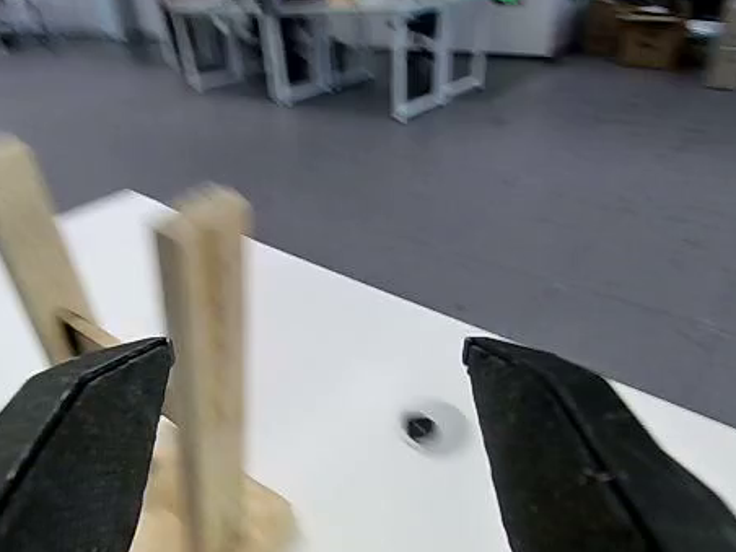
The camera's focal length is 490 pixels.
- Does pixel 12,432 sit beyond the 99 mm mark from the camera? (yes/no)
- No.
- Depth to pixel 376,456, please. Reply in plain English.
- Pixel 376,456 sits about 369 mm away.
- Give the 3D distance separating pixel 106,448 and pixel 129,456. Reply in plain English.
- It's about 9 mm.
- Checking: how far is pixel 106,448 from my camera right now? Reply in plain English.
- Depth: 70 mm.
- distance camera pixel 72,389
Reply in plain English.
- 65 mm.
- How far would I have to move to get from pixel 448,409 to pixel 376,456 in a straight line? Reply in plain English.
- 77 mm
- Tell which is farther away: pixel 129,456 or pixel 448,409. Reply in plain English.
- My answer is pixel 448,409.
